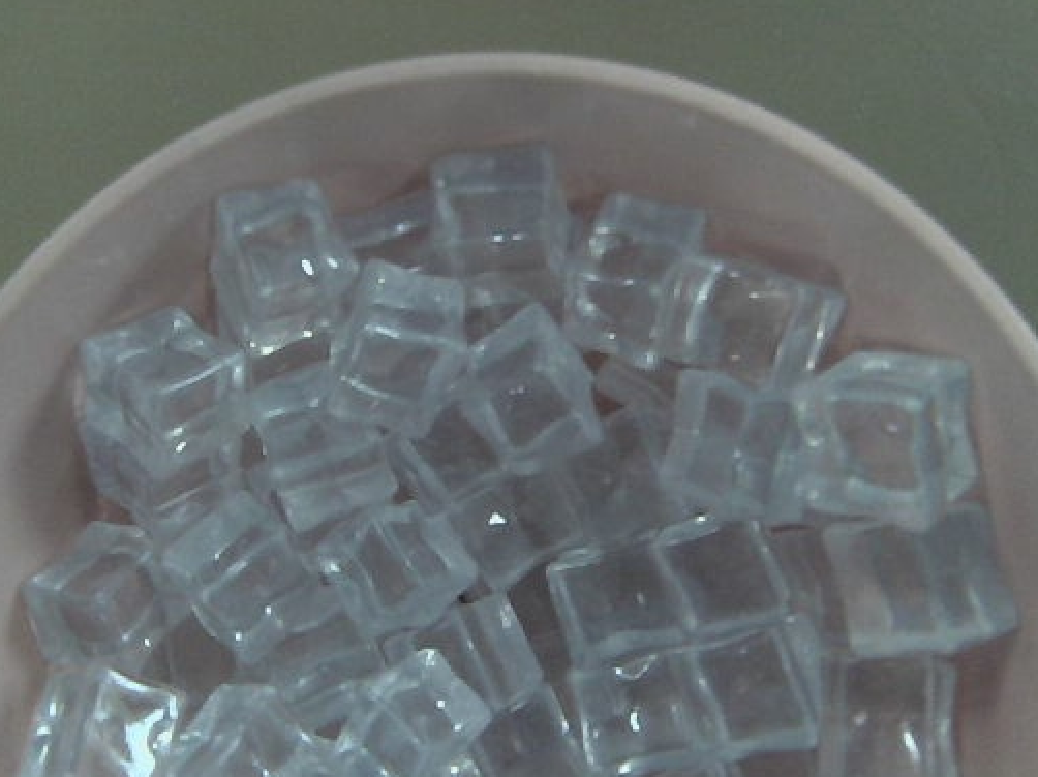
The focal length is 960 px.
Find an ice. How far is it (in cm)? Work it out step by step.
Position in the image: (104, 728)
Edge pixels: (34, 720), (165, 760)
Size in the image = √((165 - 34)² + (760 - 720)²) = 137 px
Physical size ≈ 2.5 cm
Depth = focal length × physical size / size in the image = 960 × 2.5 / 137 = 17.5 cm
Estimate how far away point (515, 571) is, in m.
0.190
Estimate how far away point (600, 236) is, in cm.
17.8
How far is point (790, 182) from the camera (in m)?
0.152
